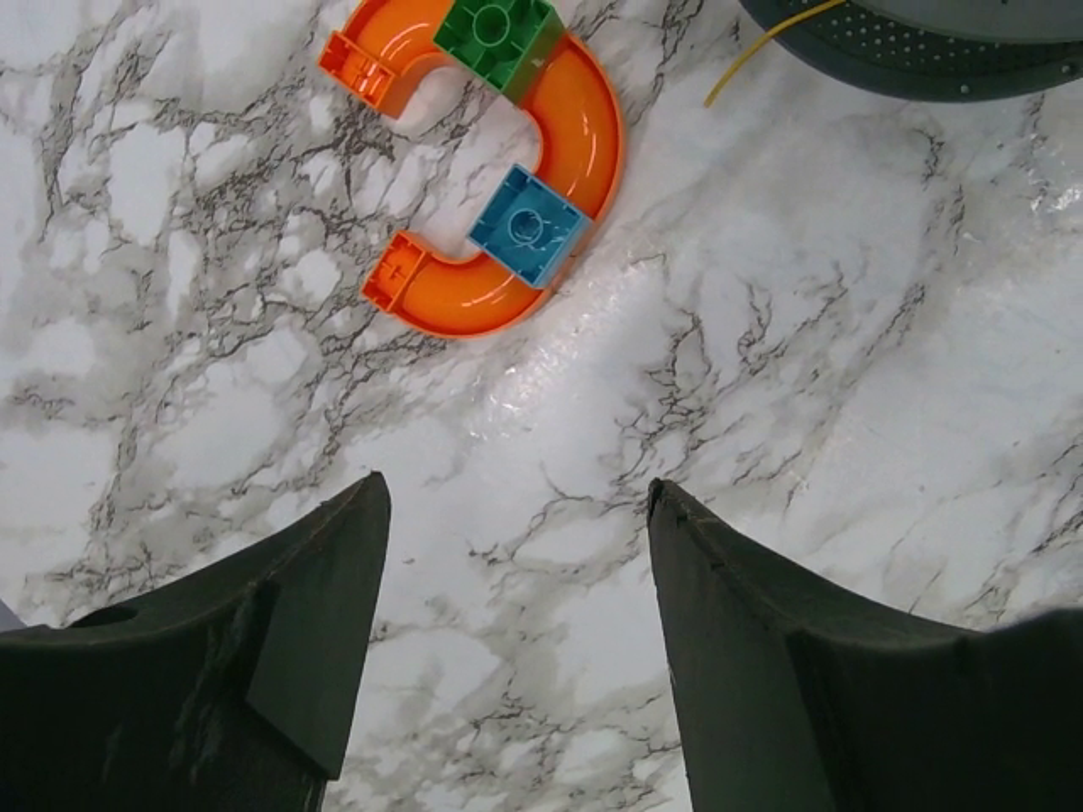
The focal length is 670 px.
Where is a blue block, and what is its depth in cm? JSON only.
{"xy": [528, 227], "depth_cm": 24.6}
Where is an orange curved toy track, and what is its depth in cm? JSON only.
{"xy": [384, 51], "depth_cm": 25.9}
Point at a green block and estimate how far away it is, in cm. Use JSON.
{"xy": [505, 41], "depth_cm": 22.5}
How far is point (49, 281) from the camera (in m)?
0.335
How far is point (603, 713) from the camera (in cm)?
31.2
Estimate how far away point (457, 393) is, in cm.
29.5
